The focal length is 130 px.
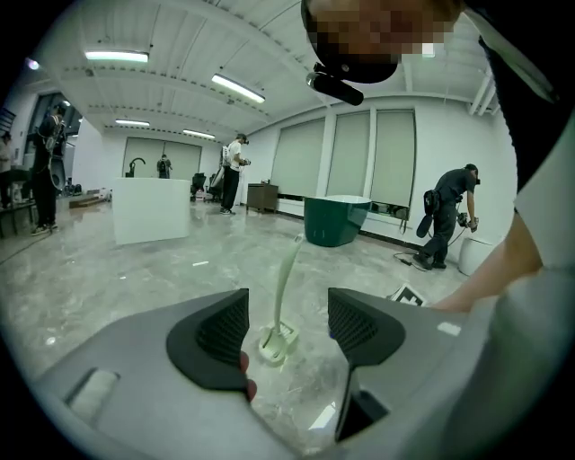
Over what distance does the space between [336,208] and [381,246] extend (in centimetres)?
107.2

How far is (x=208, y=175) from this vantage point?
550.3cm

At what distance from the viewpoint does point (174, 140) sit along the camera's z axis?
4058mm

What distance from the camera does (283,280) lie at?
0.272 metres

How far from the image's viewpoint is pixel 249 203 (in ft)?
11.933

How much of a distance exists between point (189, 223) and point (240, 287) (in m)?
1.007

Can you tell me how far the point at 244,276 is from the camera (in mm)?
758

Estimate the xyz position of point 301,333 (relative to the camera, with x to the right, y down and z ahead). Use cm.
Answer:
(4.2, 41.1, 43.4)

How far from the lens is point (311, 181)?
3.065 meters

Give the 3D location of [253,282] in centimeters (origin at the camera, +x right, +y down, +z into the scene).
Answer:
(-20.4, 31.9, 71.3)

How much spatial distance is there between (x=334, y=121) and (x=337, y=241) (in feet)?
8.973

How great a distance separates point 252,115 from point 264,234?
11.213ft

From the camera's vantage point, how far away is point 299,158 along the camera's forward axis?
319.9 centimetres

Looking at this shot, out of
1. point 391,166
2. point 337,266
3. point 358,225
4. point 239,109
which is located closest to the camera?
point 337,266

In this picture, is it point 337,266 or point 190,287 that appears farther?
point 337,266

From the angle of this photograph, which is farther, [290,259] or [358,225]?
[358,225]

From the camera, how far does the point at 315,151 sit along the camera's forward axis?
290.2 centimetres
